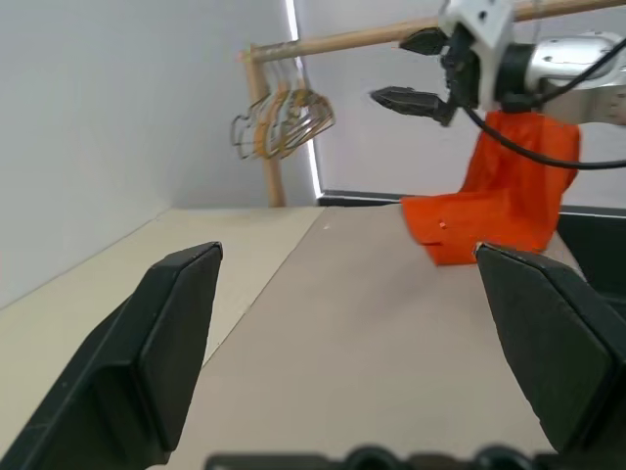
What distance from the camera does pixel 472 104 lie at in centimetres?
33.4

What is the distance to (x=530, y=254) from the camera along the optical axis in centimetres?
8.8

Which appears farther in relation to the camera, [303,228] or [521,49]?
[303,228]

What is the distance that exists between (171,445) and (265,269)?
49.9 cm

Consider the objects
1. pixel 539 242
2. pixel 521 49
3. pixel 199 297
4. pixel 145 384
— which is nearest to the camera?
pixel 145 384

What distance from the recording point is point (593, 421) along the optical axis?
63 millimetres

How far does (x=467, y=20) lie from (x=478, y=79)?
1.91 inches

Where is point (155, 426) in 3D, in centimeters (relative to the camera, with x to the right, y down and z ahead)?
(-2.7, 3.3, 6.6)

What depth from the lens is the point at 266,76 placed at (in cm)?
74.6

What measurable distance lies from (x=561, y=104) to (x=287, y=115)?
499 millimetres

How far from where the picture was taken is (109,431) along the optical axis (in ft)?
0.199

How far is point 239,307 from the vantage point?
1.599 feet

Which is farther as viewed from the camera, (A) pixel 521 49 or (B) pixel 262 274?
(B) pixel 262 274

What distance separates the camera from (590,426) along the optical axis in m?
0.063

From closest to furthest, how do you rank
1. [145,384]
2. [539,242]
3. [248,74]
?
1. [145,384]
2. [539,242]
3. [248,74]

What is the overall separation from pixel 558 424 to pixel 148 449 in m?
0.075

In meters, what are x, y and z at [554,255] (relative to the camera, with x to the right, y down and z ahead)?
(0.296, 0.024, 0.470)

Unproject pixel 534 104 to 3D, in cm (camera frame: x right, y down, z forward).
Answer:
(18.1, -10.8, 31.4)

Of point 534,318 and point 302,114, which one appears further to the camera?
point 302,114

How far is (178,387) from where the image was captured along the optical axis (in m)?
0.072

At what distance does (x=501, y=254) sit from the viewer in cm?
9.3

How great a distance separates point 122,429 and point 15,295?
642 millimetres

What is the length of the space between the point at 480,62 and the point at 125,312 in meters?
0.336
